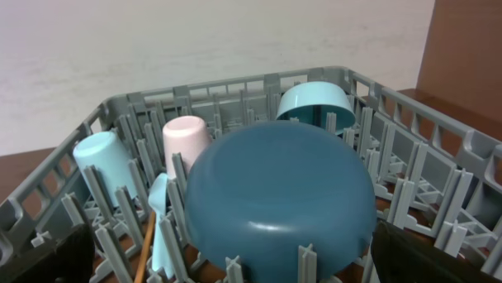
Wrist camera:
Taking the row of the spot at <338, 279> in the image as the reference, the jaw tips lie above it.
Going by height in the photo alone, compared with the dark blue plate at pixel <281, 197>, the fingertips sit lower.
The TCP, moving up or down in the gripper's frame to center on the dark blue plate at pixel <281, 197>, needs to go 0.06 m down.
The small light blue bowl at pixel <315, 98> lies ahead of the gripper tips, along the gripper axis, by 0.29 m.
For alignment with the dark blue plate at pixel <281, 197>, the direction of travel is right.
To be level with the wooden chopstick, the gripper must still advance 0.14 m.
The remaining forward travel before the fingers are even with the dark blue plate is 0.11 m.
